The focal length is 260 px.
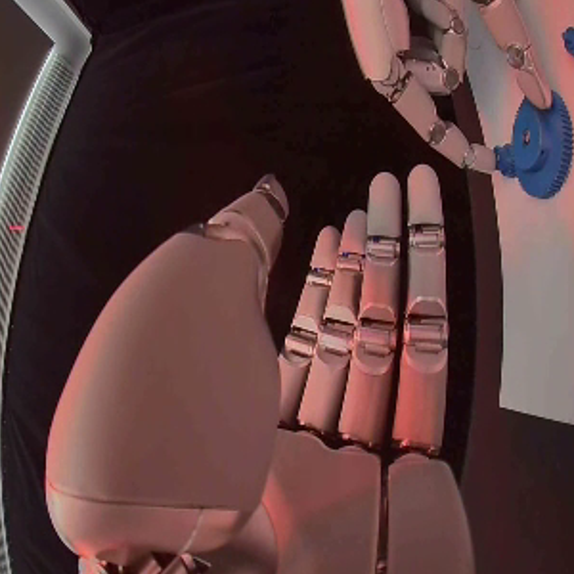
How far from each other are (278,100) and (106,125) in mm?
773

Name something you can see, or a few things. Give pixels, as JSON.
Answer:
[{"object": "gear", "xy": [538, 144]}]

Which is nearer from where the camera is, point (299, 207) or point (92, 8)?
point (299, 207)

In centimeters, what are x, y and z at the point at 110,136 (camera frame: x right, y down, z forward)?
(-72.3, -50.9, 85.0)

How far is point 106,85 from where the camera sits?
3.071 ft

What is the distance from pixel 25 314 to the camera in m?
0.759

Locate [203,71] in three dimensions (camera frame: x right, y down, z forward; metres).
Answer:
(-0.296, -0.661, 0.828)

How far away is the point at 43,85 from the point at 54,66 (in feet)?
0.467

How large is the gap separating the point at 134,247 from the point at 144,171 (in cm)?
23.2

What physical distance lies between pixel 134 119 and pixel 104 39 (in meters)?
0.876

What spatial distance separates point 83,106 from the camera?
37.16 inches

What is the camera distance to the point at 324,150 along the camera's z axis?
0.698m

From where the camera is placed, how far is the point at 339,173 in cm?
67.7

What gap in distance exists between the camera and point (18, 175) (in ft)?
2.583

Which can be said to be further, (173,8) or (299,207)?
(173,8)

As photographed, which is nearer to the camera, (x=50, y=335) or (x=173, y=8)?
(x=50, y=335)

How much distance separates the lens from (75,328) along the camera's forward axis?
2.338 feet

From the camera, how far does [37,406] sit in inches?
26.49
